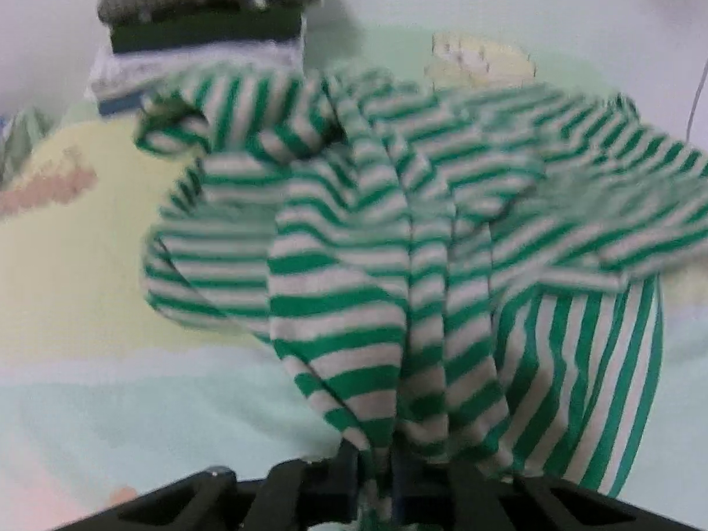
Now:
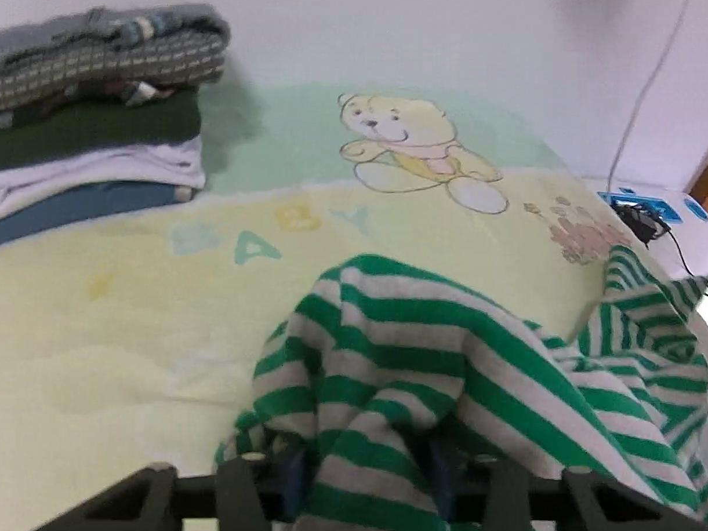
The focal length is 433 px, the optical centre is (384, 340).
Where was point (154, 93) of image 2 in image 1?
[266, 3]
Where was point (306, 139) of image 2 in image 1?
[396, 59]
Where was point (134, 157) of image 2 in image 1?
[247, 49]
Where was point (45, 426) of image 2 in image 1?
[136, 210]
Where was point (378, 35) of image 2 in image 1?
out of view
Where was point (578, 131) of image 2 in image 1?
[667, 98]
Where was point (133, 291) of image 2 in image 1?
hidden
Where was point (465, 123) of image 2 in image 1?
[546, 65]
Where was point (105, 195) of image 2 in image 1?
hidden
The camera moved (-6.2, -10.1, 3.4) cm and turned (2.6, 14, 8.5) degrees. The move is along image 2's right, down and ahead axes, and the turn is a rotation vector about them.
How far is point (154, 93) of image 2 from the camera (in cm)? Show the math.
In image 1: (266, 3)
Lens distortion: too large to triangulate
Estimated depth ≈ 24.1 cm
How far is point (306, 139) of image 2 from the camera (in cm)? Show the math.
In image 1: (396, 59)
Lens distortion: too large to triangulate
Estimated depth ≈ 40.7 cm
